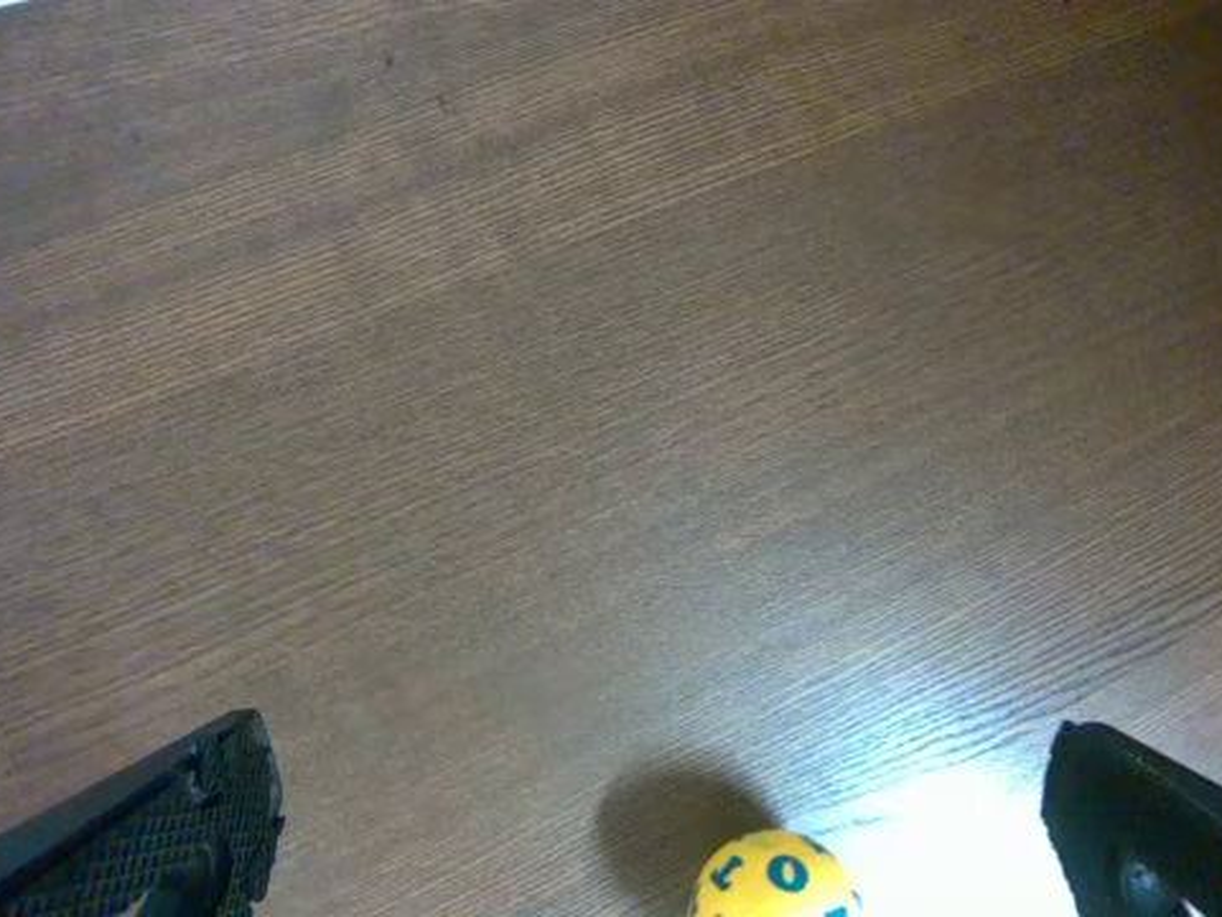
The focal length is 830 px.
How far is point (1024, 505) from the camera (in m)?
0.372
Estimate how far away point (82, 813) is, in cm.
6.6
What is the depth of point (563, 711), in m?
0.323
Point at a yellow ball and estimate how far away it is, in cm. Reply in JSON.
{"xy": [772, 877], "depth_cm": 29.9}
